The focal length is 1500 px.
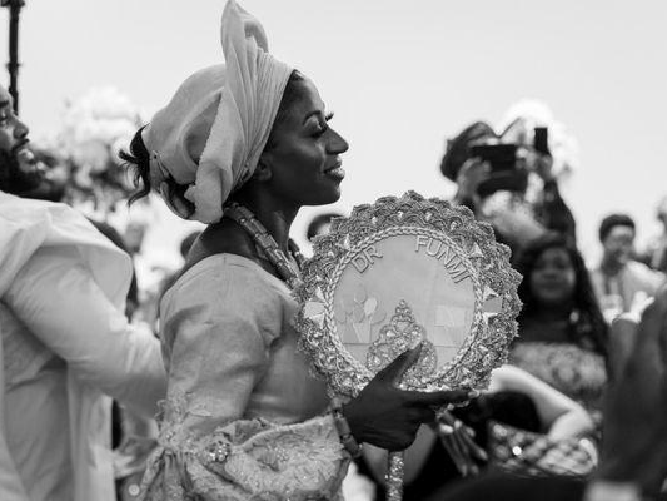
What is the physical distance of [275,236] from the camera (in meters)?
3.05

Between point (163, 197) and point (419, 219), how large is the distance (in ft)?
2.04

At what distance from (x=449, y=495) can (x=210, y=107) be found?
1.72 m

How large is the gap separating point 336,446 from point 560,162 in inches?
171

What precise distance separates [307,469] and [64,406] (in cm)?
114

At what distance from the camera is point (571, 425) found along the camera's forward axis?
15.4 feet

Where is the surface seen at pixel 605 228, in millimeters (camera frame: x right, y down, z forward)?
(1577, -127, 8726)

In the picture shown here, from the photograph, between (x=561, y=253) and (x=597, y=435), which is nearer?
(x=597, y=435)

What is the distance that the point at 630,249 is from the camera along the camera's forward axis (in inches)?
341

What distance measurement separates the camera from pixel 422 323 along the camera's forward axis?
106 inches

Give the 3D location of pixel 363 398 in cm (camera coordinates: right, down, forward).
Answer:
(5, 26, 265)

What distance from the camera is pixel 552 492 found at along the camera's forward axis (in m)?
1.29

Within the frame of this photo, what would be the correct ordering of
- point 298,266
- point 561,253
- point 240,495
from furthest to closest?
1. point 561,253
2. point 298,266
3. point 240,495

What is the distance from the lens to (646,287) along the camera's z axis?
7.93m

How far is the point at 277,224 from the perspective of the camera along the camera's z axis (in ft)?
9.99

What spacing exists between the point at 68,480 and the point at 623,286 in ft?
16.4

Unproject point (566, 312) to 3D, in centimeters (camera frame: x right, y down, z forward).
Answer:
(87, 23, 559)

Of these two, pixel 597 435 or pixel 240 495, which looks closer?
pixel 240 495

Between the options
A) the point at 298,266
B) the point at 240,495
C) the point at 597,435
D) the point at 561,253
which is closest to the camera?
the point at 240,495

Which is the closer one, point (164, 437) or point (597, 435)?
point (164, 437)

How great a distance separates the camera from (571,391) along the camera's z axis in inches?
208

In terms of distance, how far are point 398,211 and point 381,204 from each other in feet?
0.12

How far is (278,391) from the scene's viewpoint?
2827 mm
